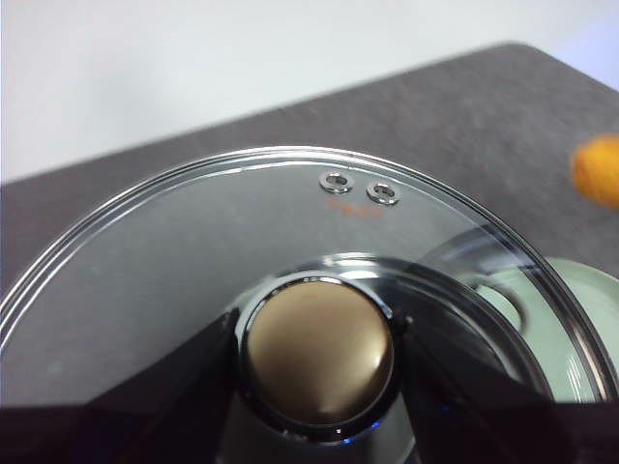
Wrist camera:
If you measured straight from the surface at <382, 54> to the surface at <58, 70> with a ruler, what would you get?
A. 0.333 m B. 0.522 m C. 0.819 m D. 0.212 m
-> B
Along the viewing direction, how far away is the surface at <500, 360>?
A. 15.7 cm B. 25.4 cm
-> A
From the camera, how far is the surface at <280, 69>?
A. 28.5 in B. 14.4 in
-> A
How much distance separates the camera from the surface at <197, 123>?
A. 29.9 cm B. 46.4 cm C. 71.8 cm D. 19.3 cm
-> C
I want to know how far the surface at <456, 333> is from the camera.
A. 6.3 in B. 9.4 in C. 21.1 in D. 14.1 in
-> A
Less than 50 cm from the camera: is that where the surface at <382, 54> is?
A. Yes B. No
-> B
